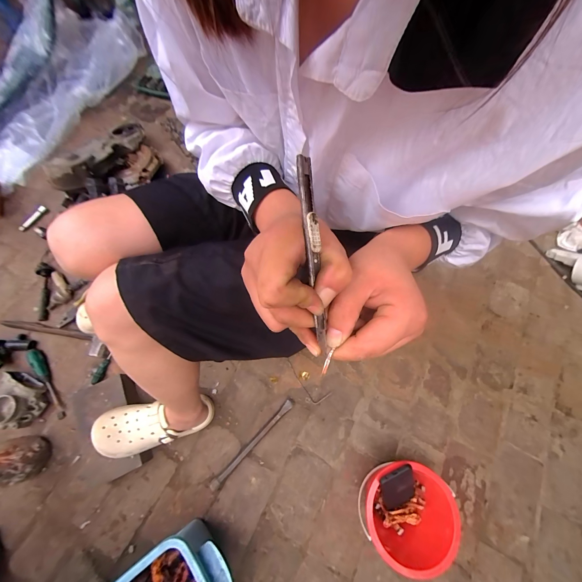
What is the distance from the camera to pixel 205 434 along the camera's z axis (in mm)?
650

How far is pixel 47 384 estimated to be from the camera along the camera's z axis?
0.658 metres

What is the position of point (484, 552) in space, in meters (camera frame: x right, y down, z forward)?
(0.447, 0.604, 0.583)

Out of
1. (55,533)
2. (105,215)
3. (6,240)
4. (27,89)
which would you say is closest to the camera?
(105,215)

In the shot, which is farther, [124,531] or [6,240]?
[6,240]

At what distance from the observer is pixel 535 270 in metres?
0.854

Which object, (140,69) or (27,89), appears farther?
(140,69)

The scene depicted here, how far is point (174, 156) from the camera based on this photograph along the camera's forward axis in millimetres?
998

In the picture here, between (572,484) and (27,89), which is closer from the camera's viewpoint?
(572,484)

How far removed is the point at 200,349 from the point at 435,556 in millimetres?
612

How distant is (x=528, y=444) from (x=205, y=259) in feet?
3.056

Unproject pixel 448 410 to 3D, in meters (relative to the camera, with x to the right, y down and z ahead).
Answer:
(0.433, 0.329, 0.696)

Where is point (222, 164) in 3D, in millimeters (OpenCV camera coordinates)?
(-75, -138, 275)

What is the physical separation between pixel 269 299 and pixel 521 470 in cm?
90.5

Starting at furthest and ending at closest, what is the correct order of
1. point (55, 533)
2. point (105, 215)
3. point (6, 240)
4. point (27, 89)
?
point (27, 89) > point (6, 240) > point (55, 533) > point (105, 215)

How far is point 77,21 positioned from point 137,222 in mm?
1618

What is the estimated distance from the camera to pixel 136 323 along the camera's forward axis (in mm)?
316

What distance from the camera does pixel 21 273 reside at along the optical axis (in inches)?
30.40

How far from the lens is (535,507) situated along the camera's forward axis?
622mm

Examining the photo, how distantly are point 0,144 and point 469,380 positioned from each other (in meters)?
1.736

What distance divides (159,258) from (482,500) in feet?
2.967

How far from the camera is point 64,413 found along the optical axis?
643 mm

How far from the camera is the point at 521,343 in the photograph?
2.531 feet
